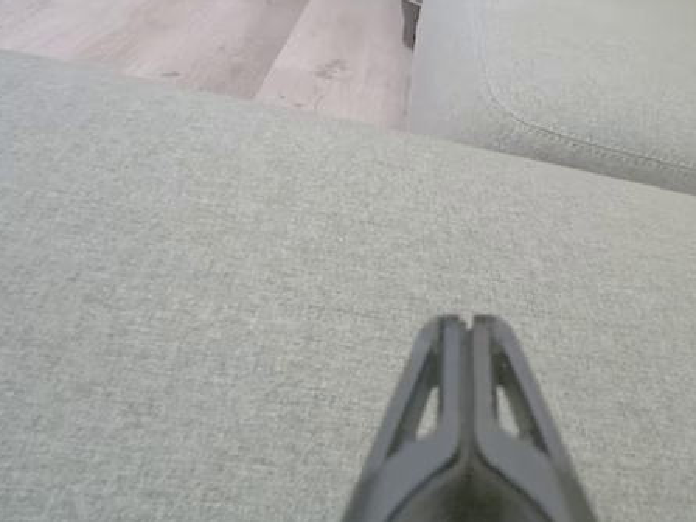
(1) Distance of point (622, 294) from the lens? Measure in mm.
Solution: Looks like 287 mm.
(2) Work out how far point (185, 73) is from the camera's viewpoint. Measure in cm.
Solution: Depth: 140.2 cm.
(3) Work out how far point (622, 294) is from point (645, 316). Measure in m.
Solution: It's about 0.015 m.
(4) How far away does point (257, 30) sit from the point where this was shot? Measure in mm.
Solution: Estimated at 1683 mm.
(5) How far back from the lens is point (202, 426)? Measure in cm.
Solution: 20.2 cm.
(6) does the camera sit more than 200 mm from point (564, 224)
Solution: yes
